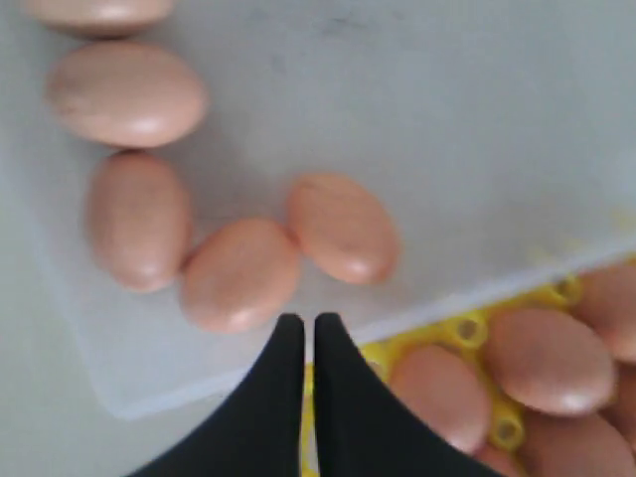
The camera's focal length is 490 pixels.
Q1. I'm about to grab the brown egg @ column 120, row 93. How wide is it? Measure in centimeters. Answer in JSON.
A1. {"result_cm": 3.9}

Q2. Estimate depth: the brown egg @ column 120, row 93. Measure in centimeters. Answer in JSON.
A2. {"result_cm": 17.9}

